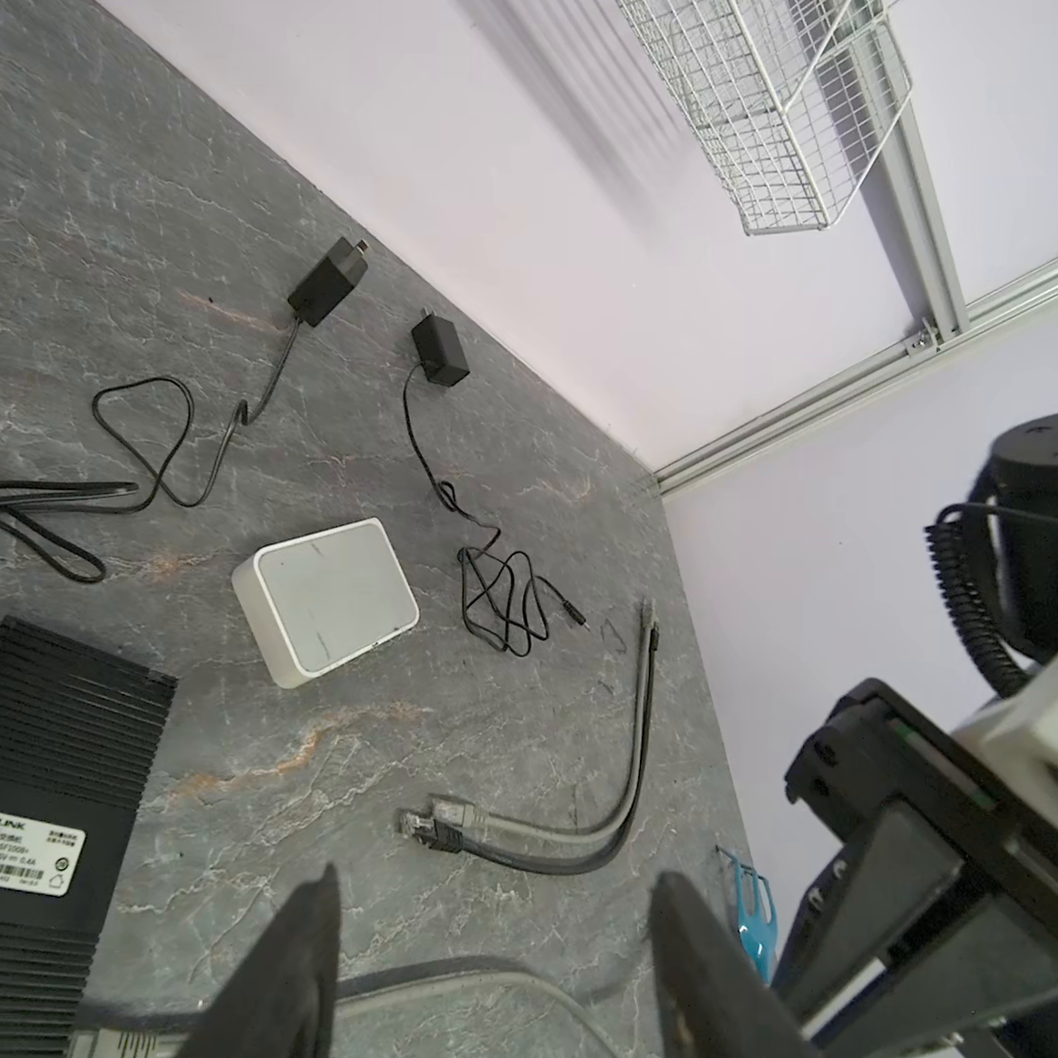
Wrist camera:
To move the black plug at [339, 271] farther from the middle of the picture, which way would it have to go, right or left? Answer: left
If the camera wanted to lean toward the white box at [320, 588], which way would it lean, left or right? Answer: left
